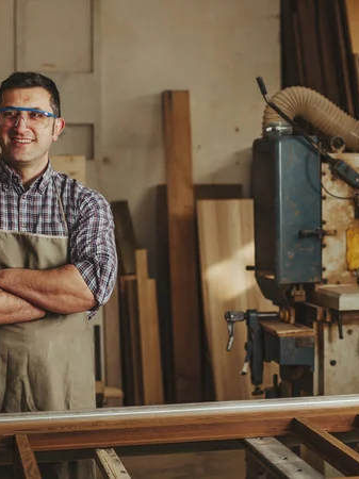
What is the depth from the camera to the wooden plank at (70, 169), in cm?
442.2
